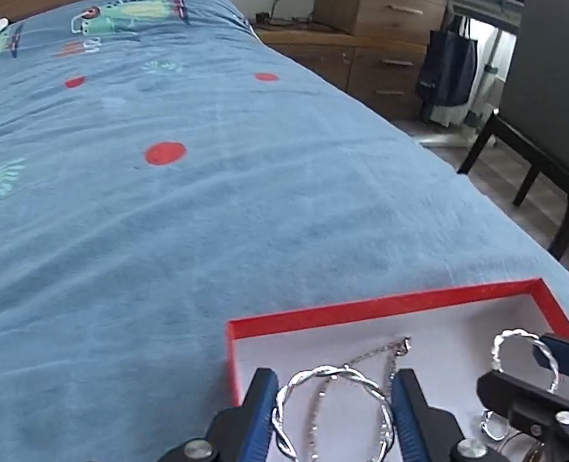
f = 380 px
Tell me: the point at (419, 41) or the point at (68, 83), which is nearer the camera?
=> The point at (68, 83)
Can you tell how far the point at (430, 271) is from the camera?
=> Approx. 259 millimeters
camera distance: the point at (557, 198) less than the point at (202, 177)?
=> No
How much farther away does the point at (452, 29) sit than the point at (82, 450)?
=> Approx. 1311 millimeters
